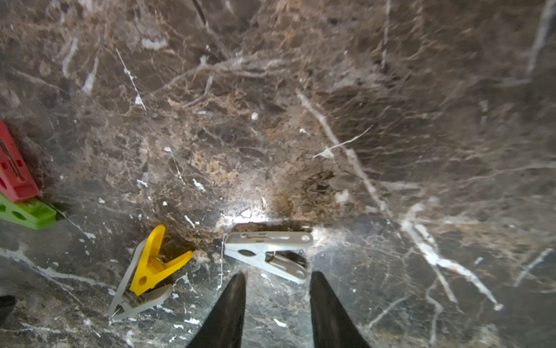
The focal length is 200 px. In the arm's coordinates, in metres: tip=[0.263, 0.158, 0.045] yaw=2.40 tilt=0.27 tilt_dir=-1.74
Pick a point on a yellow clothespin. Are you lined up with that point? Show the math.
Yellow clothespin: pixel (153, 271)
Spot straight below the gripper: (285, 246)
Gap right in the picture ≈ -0.093 m
Gap up in the picture ≈ -0.026 m
Picture right, in the arm's axes = (cos(yaw), sin(yaw)) = (cos(2.40), sin(2.40)) = (-0.737, 0.675)
Picture up, in the arm's axes = (-sin(yaw), cos(yaw)) = (-0.675, -0.737)
Move = gap right × picture right + gap up × picture up = -0.093 × (-0.737, 0.675) + (-0.026) × (-0.675, -0.737) = (0.086, -0.044) m
Goal = tip + move = (0.263, 0.158) + (0.086, -0.044) = (0.349, 0.114) m
Distance to move = √(0.086² + (-0.044)²) = 0.097 m
Lined up (within 0.02 m)? 0.097 ≥ 0.02, so no
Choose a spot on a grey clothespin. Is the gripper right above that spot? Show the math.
Grey clothespin: pixel (248, 247)
Spot straight below the gripper: (285, 246)
Gap right in the picture ≈ -0.022 m
Gap up in the picture ≈ 0.002 m
Picture right, in the arm's axes = (cos(yaw), sin(yaw)) = (cos(2.40), sin(2.40)) = (-0.737, 0.675)
Picture up, in the arm's axes = (-sin(yaw), cos(yaw)) = (-0.675, -0.737)
Move = gap right × picture right + gap up × picture up = -0.022 × (-0.737, 0.675) + 0.002 × (-0.675, -0.737) = (0.015, -0.016) m
Goal = tip + move = (0.263, 0.158) + (0.015, -0.016) = (0.278, 0.142) m
Distance to move = √(0.015² + (-0.016)²) = 0.022 m
Lined up (within 0.02 m)? 0.022 ≥ 0.02, so no
